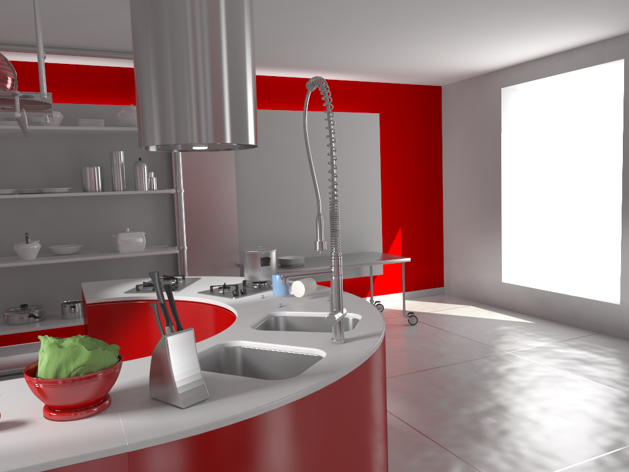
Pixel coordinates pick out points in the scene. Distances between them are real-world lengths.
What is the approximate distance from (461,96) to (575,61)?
61.7 inches

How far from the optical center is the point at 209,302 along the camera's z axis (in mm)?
2691

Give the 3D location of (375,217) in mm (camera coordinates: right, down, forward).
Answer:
(683, -209, 6091)

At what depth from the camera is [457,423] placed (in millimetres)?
3217

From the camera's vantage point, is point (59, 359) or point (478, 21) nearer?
point (59, 359)

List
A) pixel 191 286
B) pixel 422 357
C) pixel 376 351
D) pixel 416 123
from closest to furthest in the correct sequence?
pixel 376 351 → pixel 191 286 → pixel 422 357 → pixel 416 123

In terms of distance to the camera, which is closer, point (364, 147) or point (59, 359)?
point (59, 359)

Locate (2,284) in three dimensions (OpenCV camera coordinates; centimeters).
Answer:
(-262, 40, 457)

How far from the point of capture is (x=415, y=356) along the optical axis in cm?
447

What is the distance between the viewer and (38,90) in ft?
15.9

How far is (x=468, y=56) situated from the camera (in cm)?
517

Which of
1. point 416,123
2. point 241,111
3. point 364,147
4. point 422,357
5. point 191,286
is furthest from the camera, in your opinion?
point 416,123

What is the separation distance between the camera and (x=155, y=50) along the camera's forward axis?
2.67m

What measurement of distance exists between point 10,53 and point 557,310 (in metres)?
5.48

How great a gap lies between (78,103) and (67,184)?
81 cm

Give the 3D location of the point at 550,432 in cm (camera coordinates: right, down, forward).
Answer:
(132, 110, 305)

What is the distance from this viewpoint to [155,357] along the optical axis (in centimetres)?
139

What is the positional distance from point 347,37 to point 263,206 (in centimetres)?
189

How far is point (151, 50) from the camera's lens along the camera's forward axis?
2684 mm

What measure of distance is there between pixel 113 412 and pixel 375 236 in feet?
16.2

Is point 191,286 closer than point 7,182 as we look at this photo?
Yes

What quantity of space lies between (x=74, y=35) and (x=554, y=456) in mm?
4209

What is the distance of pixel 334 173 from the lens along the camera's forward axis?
181 centimetres
